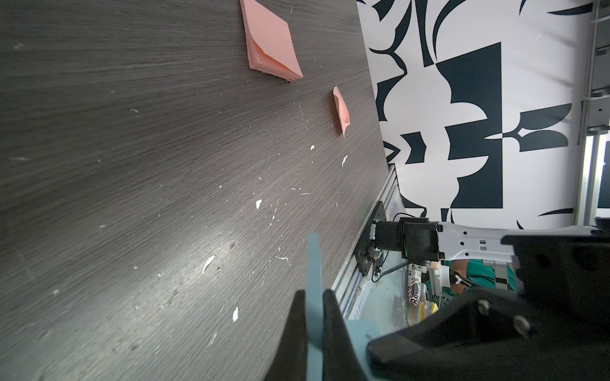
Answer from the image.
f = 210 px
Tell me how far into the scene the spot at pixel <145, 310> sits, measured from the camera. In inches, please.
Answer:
5.9
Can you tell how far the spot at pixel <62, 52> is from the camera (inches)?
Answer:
4.9
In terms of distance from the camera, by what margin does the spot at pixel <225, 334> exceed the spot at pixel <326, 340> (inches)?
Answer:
5.1
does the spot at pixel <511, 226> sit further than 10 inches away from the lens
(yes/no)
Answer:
Yes.
